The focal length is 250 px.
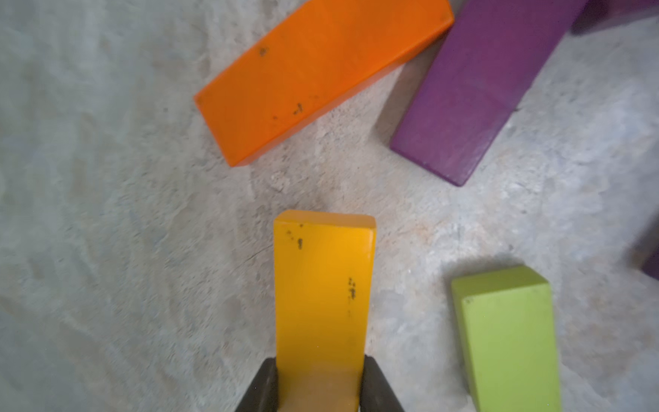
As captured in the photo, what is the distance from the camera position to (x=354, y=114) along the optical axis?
3.91 inches

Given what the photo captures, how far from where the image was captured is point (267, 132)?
0.09 metres

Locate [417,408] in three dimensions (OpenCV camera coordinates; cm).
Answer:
(4.5, 9.6, 12.1)

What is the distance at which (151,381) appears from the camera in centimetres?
14.9

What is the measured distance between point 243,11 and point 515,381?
0.17 meters

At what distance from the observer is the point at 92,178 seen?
12.5cm

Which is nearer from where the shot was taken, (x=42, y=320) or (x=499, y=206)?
(x=499, y=206)

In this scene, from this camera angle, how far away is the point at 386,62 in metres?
0.08

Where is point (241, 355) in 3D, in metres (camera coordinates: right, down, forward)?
(-0.049, 0.078, 0.133)

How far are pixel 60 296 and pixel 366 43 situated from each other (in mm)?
214

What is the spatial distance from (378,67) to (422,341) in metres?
0.11

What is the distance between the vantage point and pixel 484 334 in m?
0.09

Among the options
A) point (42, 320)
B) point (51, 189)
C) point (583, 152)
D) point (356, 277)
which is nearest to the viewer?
point (356, 277)

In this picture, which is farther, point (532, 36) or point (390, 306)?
point (390, 306)

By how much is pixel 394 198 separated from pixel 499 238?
1.70 inches

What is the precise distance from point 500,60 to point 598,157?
0.162 feet

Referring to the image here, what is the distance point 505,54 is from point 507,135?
26 mm

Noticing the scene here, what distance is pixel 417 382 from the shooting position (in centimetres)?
11.8

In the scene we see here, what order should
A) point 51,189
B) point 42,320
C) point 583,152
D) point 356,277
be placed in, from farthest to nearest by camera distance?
point 42,320
point 51,189
point 583,152
point 356,277

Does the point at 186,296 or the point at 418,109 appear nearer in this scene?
the point at 418,109

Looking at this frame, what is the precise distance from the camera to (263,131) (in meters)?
0.09

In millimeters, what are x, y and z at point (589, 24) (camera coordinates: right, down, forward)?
(76, -50, 80)

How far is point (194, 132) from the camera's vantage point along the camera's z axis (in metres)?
0.11
